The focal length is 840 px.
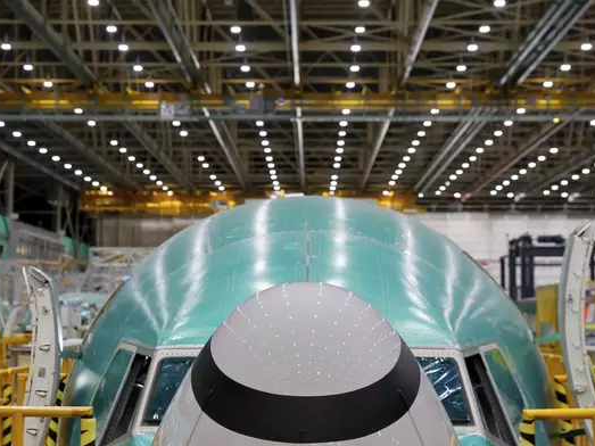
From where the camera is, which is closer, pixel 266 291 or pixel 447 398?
pixel 266 291

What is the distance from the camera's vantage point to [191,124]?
4662cm

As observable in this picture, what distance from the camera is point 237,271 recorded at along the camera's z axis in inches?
260

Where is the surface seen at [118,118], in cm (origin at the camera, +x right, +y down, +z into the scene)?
(-795, -463, 3719)

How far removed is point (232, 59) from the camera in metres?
38.3

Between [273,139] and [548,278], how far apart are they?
27497 mm

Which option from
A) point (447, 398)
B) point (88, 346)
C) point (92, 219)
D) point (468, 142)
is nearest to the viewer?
point (447, 398)

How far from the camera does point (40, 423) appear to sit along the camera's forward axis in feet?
22.7

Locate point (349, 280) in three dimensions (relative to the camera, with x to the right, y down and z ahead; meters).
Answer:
(0.39, 0.43, 6.27)

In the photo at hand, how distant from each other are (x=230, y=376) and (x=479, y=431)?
2.48 meters

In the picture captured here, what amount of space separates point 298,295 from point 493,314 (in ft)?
10.2

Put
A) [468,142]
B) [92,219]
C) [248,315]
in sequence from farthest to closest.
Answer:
[92,219]
[468,142]
[248,315]

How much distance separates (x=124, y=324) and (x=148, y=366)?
68cm

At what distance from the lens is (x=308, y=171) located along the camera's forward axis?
6028cm

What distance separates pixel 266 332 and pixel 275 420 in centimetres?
48

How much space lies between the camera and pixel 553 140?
50.1m

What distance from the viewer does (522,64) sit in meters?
33.7

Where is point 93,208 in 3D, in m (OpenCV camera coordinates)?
(-16.63, -1.16, 68.27)

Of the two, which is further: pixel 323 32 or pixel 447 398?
pixel 323 32

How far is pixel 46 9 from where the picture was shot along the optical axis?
29730 mm

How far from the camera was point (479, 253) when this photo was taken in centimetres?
6862

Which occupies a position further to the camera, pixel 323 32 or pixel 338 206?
pixel 323 32

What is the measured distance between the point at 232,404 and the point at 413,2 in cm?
2852
